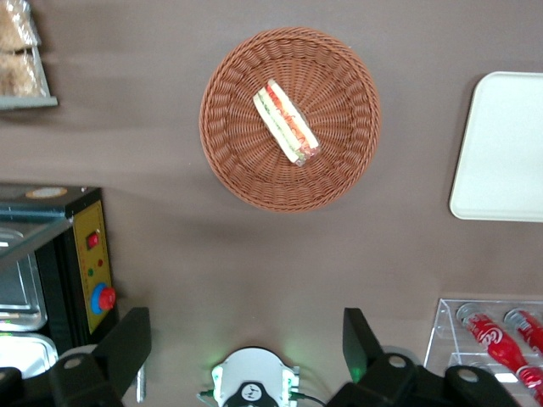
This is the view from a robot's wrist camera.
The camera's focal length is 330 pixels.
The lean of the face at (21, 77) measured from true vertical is 83°.
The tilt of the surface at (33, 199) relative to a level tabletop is 89°.
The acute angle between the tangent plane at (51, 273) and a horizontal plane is 14°.
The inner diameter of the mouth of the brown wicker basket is 27cm.
